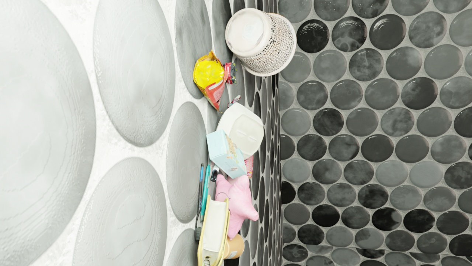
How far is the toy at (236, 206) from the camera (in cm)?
91.2
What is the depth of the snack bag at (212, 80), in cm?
88.6
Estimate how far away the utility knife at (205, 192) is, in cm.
88.6
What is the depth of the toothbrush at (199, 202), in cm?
83.2
